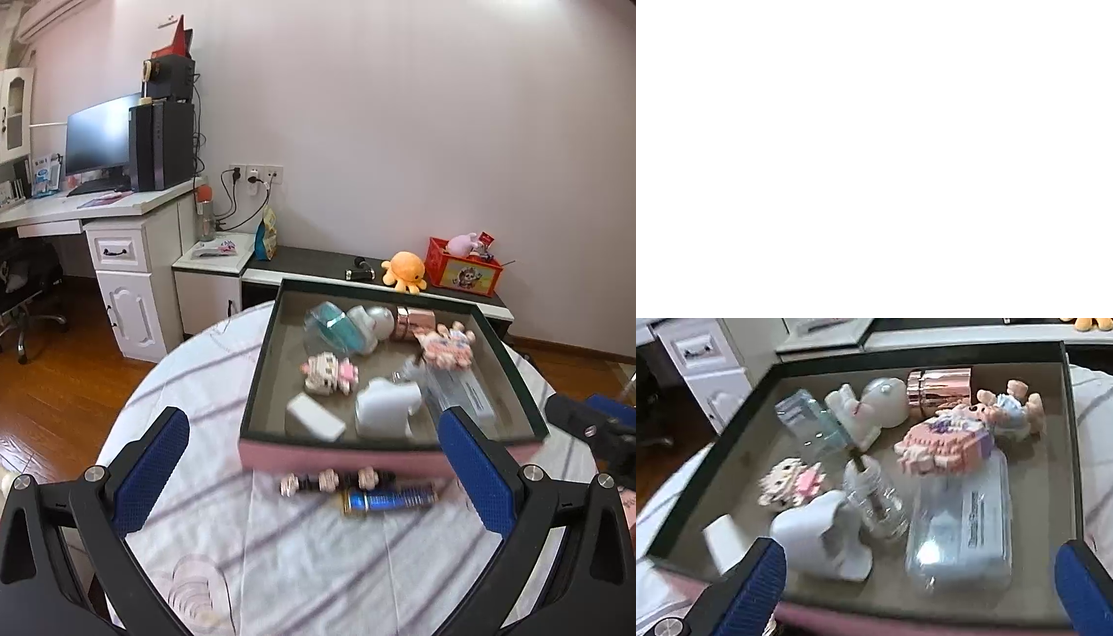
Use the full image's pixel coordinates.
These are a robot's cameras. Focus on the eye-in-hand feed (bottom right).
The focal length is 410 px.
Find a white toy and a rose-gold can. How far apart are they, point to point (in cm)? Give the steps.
White toy: at (869, 409), depth ≈ 32.6 cm
Rose-gold can: at (939, 389), depth ≈ 32.2 cm
Offset in the image plane ≈ 5.8 cm
Depth offset = 32.6 - 32.2 = 0.4 cm
Distance = sqrt(offset in the image plane^2 + depth offset^2) = sqrt(5.8^2 + 0.4^2) = 5.8 cm
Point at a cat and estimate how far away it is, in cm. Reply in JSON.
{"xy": [790, 482], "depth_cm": 29.9}
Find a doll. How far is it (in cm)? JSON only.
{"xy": [1009, 409], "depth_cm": 28.8}
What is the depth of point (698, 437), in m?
1.74
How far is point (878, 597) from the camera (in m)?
0.24
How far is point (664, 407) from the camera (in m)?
2.02
